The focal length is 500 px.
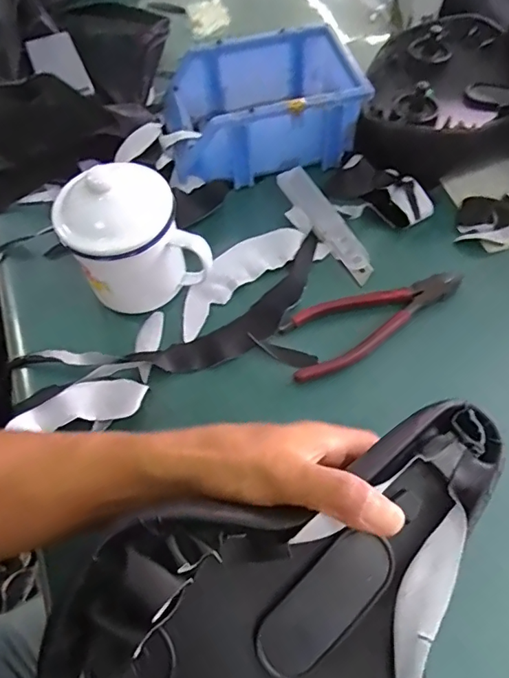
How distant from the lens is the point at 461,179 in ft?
1.57

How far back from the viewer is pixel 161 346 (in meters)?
0.39

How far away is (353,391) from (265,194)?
0.21m

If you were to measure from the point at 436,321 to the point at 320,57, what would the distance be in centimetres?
30.0

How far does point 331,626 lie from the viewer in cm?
22.7

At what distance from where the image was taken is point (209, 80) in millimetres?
500

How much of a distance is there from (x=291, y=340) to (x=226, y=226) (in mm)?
129

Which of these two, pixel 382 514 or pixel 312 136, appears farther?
pixel 312 136

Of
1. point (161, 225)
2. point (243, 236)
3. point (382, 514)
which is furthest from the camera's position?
point (243, 236)

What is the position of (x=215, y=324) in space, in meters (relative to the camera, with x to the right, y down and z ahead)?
(-0.031, -0.012, 0.408)

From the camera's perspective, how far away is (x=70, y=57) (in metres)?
0.57

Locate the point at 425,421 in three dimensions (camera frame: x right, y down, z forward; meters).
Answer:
(0.086, 0.042, 0.255)

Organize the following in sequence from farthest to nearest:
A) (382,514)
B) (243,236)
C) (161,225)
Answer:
(243,236), (161,225), (382,514)

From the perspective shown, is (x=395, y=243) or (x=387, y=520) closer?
(x=387, y=520)

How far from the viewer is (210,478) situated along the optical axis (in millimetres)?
242

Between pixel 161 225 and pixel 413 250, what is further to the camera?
pixel 413 250

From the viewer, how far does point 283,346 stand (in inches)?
15.52

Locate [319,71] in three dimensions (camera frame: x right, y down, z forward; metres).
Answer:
(0.067, -0.278, 0.522)

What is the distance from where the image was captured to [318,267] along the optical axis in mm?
428

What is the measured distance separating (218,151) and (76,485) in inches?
12.16

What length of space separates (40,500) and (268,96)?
0.45 metres

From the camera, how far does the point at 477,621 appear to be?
316mm
